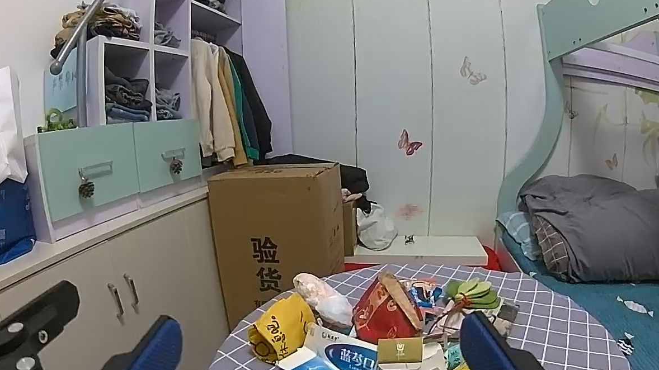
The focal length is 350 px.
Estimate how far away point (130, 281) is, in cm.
85.7
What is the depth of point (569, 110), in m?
1.382
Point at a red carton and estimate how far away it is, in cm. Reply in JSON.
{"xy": [385, 312], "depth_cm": 41.4}
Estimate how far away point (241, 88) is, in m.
1.419
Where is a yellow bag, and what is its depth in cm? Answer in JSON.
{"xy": [277, 335], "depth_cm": 39.2}
